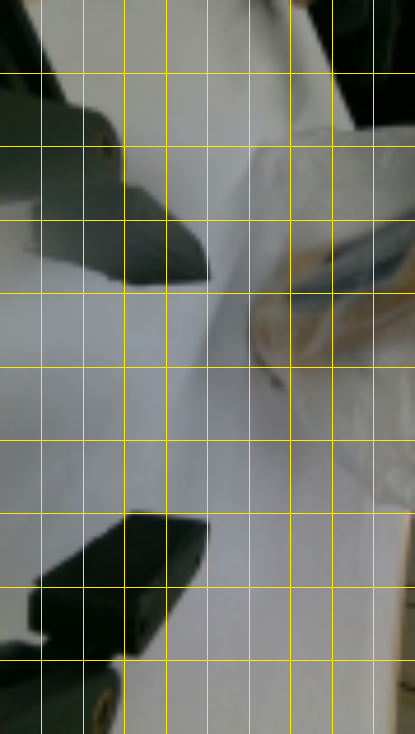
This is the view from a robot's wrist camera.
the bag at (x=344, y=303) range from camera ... 8.4 inches
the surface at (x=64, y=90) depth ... 7.3 inches
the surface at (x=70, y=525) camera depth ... 5.9 inches
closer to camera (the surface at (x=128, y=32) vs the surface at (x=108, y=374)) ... The surface at (x=108, y=374)
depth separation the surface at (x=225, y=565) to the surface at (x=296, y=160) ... 3.7 inches
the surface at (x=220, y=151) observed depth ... 10.7 inches
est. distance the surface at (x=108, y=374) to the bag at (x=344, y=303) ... 5.4 inches
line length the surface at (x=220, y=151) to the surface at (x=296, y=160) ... 2.8 inches
